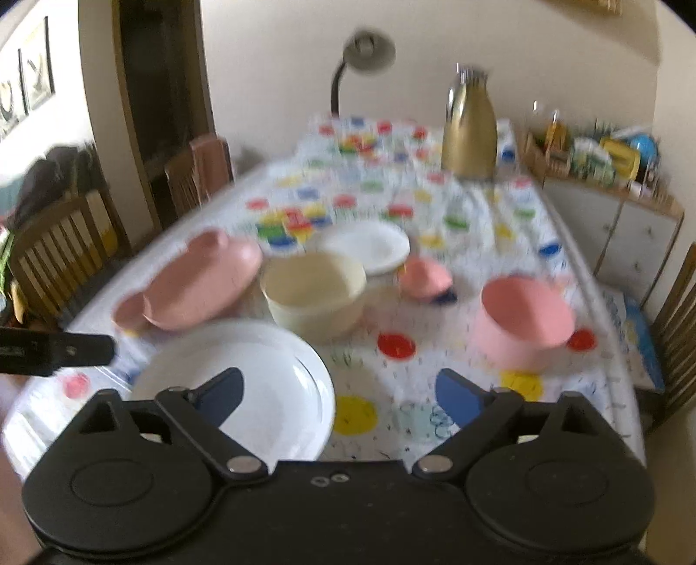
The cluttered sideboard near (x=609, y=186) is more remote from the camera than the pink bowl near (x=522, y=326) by 0.356 meters.
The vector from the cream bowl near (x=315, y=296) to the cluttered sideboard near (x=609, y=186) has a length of 0.965 meters.
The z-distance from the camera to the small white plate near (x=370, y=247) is 0.491 meters.
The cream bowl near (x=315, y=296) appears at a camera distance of 0.404 meters.
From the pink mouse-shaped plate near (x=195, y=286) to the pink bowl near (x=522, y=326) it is 0.442 meters.
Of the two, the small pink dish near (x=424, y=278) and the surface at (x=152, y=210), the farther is the surface at (x=152, y=210).
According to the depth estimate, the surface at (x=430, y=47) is 0.843 meters from the camera.
